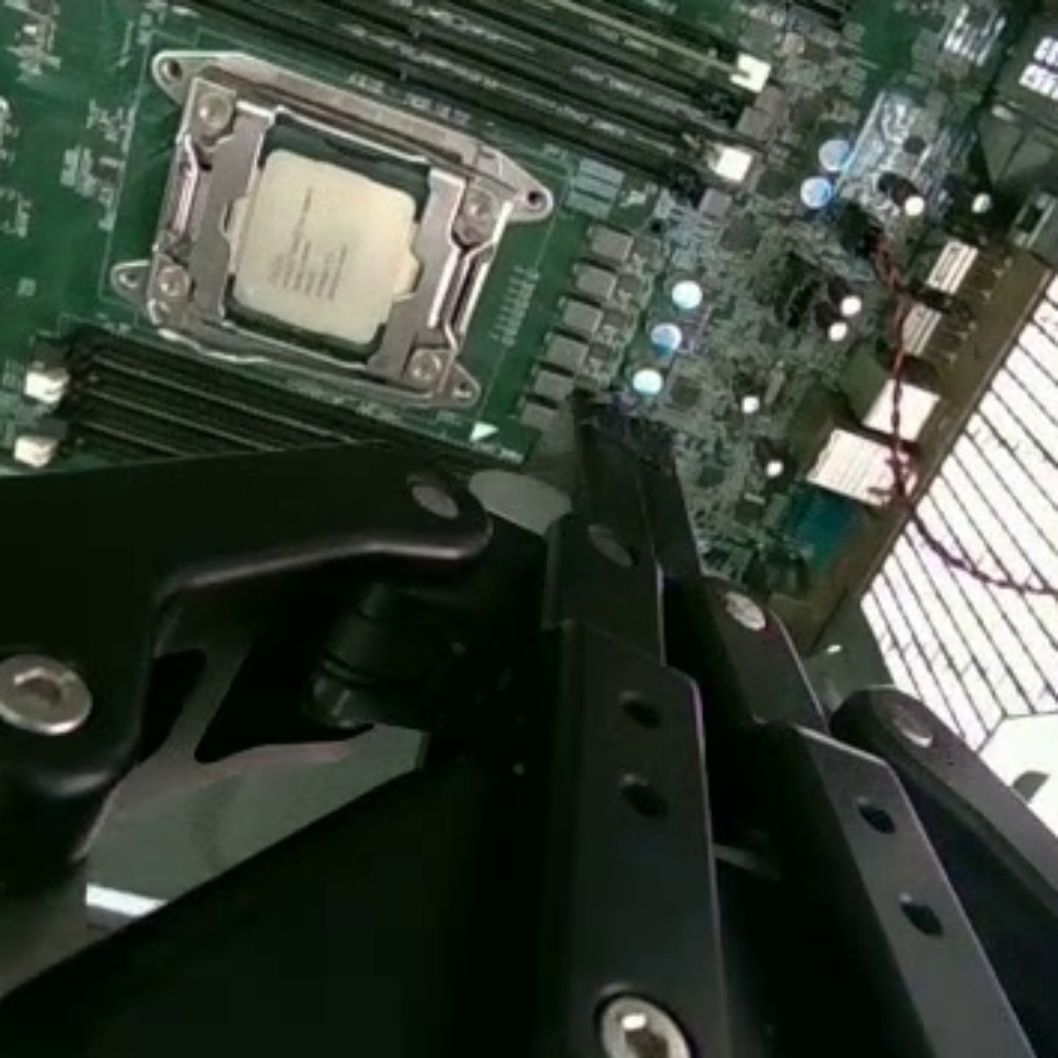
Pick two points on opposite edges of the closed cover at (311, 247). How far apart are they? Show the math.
Real size ≈ 7.3 cm
Edges: (271, 361), (366, 97)
Size in the image = √((366 − 271)² + (361 − 97)²) = 281 px
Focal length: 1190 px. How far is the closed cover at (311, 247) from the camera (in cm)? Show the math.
Depth = focal length × real size / size in the image = 1190 × 7.3 / 281 = 30.9 cm
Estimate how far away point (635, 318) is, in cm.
31.7
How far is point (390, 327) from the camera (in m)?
0.313
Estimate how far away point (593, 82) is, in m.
0.286
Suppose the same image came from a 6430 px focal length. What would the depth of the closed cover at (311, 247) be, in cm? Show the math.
Depth = focal length × real size / size in the image = 6430 × 7.3 / 281 = 167.0 cm
